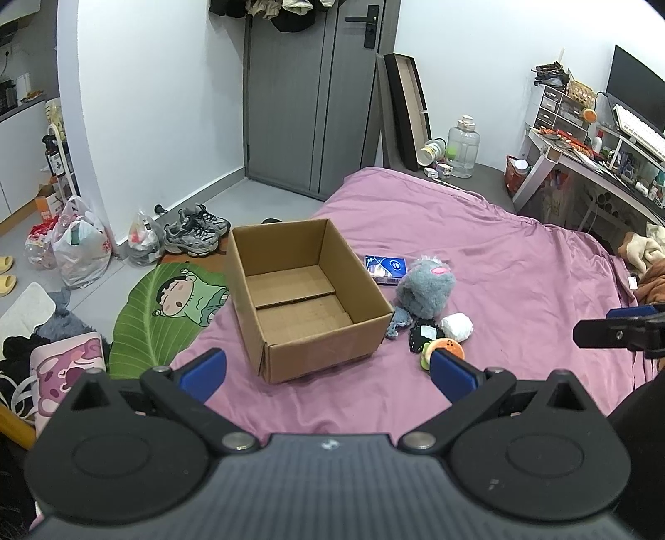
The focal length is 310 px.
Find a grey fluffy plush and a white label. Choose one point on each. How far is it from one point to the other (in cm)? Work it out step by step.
Grey fluffy plush: at (426, 287), depth ≈ 43.1 cm
White label: at (428, 332), depth ≈ 43.5 cm
Difference in the image plane ≈ 6.7 cm
Depth difference = 43.5 - 43.1 = 0.4 cm
Straight-line distance = √(difference in the image plane² + depth difference²) = √(6.7² + 0.4²) = 6.7 cm
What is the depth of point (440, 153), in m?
1.05
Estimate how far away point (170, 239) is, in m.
1.17
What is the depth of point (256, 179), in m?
1.77
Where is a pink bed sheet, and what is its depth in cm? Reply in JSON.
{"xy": [530, 278], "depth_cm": 56.1}
